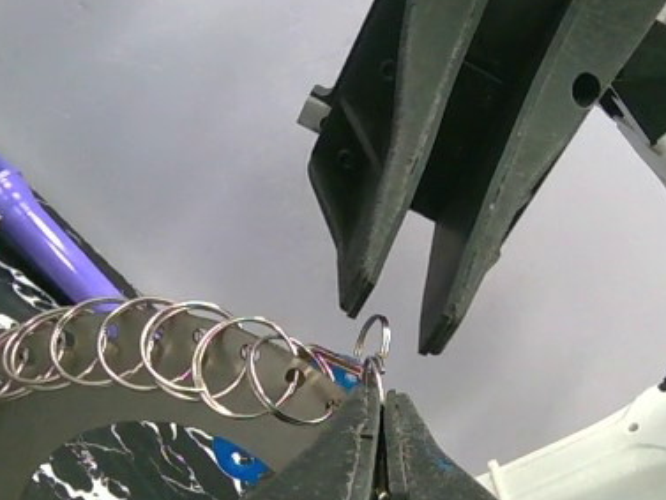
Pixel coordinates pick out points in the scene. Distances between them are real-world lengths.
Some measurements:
How much is the distance from the point at column 502, row 174 to the point at column 260, row 32? Say it as you would aloud. -> Twenty inches
Guess how far the point at column 68, row 416 is from the lens. Say it as you would aloud. -> Six inches
Let me know the depth of the point at column 106, row 474. Say it as you would aloud. -> Nineteen inches
So which is further, the point at column 260, row 32 or the point at column 502, row 174? -> The point at column 260, row 32
Which object has the greater depth, the point at column 0, row 264 or the point at column 66, row 359? -> The point at column 0, row 264
So how far away from us is the point at column 525, row 219 in this picture? Say it as you would aloud. -> Twenty-five inches
distance from the point at column 106, row 474 to the point at column 68, row 416? Say it as you would aloud. -> Fifteen inches
